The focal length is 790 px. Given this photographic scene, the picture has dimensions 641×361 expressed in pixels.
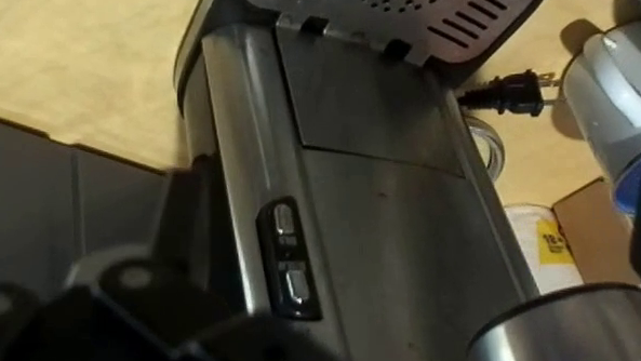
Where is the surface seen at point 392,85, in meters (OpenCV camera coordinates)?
(0.038, -0.051, 0.422)

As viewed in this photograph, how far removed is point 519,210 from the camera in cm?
64.4

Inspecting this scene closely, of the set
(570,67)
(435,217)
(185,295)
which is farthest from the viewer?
(570,67)

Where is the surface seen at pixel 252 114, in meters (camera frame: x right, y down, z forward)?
(-0.031, -0.031, 0.361)

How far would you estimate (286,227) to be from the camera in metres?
0.323

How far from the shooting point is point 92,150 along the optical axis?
485mm

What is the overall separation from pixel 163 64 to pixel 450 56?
0.161 m

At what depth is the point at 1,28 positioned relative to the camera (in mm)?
388

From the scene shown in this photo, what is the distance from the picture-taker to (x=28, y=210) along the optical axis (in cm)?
42.0

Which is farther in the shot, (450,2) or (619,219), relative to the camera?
(619,219)

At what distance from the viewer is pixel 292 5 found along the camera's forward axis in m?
0.391

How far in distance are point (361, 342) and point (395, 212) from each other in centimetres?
7.2

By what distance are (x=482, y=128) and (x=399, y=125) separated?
0.156 metres

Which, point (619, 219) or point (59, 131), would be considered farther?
point (619, 219)

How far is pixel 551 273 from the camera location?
61.6cm

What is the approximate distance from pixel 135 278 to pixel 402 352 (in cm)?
21.8

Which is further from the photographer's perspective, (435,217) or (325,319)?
(435,217)

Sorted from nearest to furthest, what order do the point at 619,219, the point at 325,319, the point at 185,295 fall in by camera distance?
the point at 185,295, the point at 325,319, the point at 619,219

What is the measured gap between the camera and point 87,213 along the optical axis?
449 millimetres

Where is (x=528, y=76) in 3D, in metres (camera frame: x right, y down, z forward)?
(0.130, -0.066, 0.504)

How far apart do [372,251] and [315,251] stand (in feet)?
0.095

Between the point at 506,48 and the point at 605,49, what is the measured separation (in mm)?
58

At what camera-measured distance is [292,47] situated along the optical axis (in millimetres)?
395
